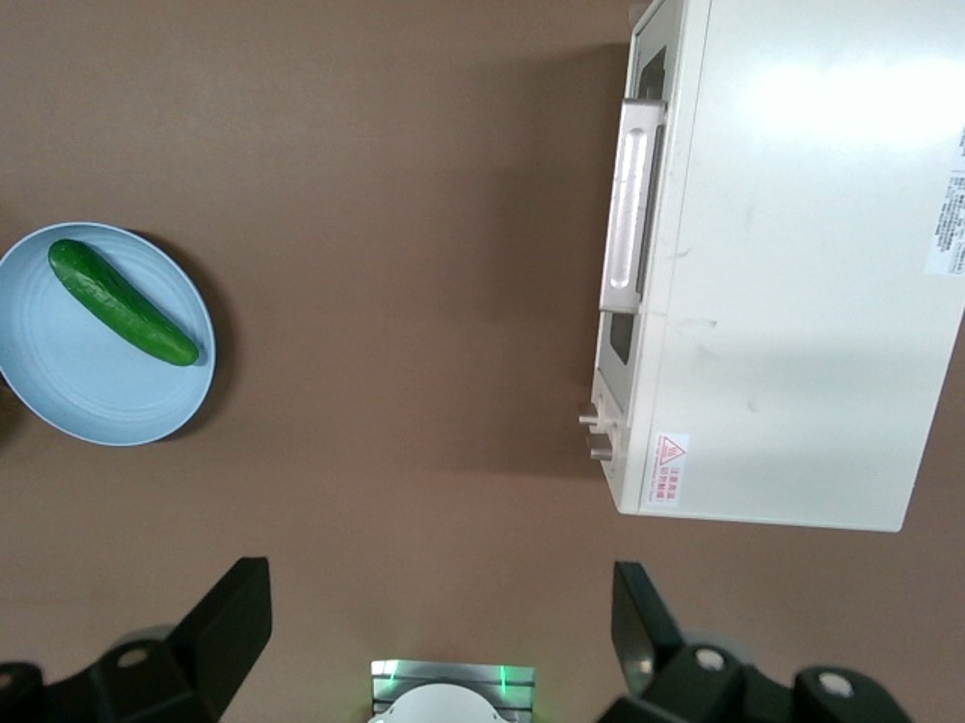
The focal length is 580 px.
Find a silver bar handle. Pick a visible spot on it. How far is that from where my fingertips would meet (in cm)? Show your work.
Where the fingertips would meet: at (453, 561), depth ≈ 15.5 cm
Silver bar handle: at (641, 116), depth ≈ 35.5 cm
Forward = object depth - fingertip depth = 35.5 - 15.5 = 20.0 cm
Right of the fingertips ≈ 10.3 cm
Down from the fingertips ≈ -20.5 cm
Distance = √(forward² + right² + down²) = √(20.0² + 10.3² + (-20.5)²) = 30.4 cm
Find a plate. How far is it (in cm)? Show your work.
Pixel: (88, 383)
Edges: (107, 226), (107, 443)
Apparent span = 443 - 226 = 217 px
True span ≈ 22.3 cm
Depth = focal length × true span / apparent span = 580 × 22.3 / 217 = 59.6 cm
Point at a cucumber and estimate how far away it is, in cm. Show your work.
Pixel: (82, 270)
Edges: (105, 323), (135, 289)
Apparent span = √((135 - 105)² + (323 - 289)²) = 45 px
True span ≈ 4.1 cm
Depth = focal length × true span / apparent span = 580 × 4.1 / 45 = 52.8 cm
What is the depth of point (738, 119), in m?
0.338
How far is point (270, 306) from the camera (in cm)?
58.2
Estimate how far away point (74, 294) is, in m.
0.540
